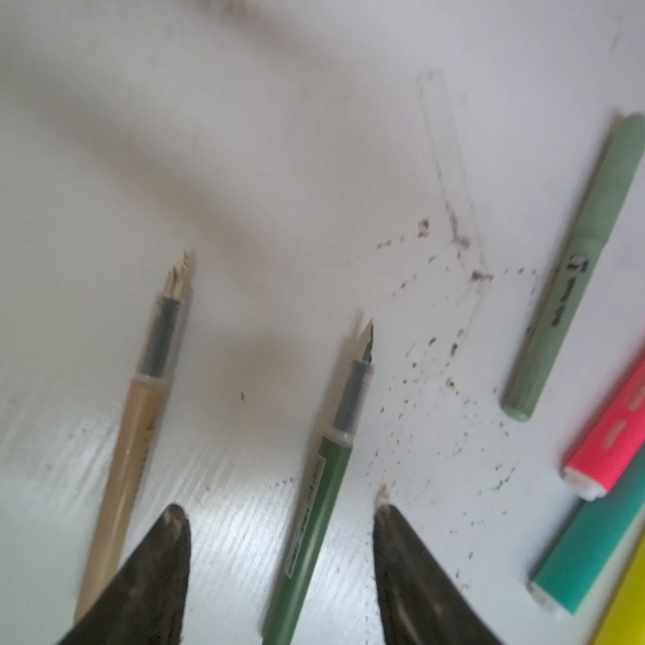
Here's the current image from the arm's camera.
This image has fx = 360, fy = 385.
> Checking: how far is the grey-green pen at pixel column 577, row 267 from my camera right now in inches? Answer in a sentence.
The grey-green pen at pixel column 577, row 267 appears at a camera distance of 6.0 inches.
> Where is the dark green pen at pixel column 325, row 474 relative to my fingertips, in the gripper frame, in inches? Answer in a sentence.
The fingertips will meet the dark green pen at pixel column 325, row 474 after a gripper-frame move of 0.7 inches right, 0.9 inches down and 1.5 inches forward.
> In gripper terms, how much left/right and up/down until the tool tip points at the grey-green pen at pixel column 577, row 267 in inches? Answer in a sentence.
Along its own axes, the gripper should go toward the grey-green pen at pixel column 577, row 267 by 5.0 inches right and 1.5 inches up.
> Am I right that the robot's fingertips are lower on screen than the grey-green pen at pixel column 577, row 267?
Yes.
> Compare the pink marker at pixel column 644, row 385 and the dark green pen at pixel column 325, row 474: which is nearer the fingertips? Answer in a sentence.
Given the pink marker at pixel column 644, row 385 and the dark green pen at pixel column 325, row 474, the closer one to the gripper is the dark green pen.
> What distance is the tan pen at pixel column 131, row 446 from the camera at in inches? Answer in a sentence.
Looking through the camera, the tan pen at pixel column 131, row 446 is about 4.8 inches away.
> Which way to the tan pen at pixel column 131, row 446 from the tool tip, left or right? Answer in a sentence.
Aligning the TCP with the tan pen at pixel column 131, row 446 requires a shift to the left.
